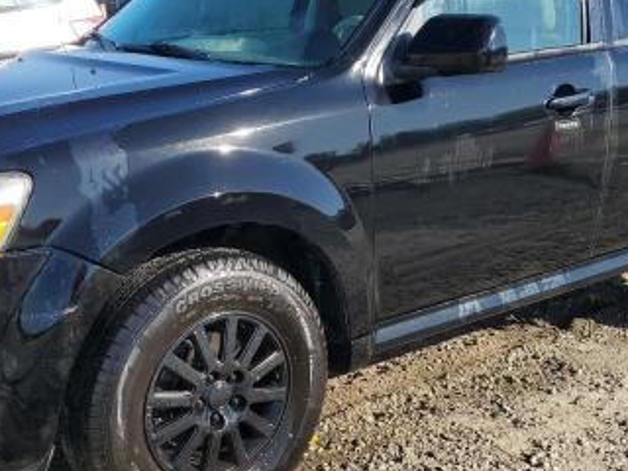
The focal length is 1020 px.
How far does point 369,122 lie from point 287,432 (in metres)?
1.00

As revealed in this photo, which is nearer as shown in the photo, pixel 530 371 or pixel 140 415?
pixel 140 415

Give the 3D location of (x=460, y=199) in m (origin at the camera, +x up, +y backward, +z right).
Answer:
(0.12, -3.49, 0.50)

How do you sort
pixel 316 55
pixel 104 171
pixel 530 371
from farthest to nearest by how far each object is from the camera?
pixel 530 371, pixel 316 55, pixel 104 171

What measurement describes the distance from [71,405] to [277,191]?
84cm

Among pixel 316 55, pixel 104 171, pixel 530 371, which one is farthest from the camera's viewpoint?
pixel 530 371

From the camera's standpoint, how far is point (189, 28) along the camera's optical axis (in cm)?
383

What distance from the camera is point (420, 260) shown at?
344 cm

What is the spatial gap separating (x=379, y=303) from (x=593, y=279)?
1.19 meters

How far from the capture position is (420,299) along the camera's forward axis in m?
3.51

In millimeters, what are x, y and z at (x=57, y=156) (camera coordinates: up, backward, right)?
(209, -2664, -673)

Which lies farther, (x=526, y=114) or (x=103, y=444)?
(x=526, y=114)

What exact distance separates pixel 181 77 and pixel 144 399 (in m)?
1.00

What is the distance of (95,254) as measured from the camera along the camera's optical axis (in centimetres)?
268

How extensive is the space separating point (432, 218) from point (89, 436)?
135 centimetres

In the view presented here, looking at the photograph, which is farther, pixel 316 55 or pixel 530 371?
pixel 530 371

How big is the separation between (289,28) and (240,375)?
124 centimetres

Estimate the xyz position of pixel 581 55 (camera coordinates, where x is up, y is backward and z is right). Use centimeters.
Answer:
(68, -386, 101)

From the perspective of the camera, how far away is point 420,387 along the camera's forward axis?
4157 millimetres

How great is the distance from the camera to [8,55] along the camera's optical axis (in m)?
3.84

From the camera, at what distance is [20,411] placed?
104 inches

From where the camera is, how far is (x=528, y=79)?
3654mm

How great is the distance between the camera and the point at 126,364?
2.74 meters
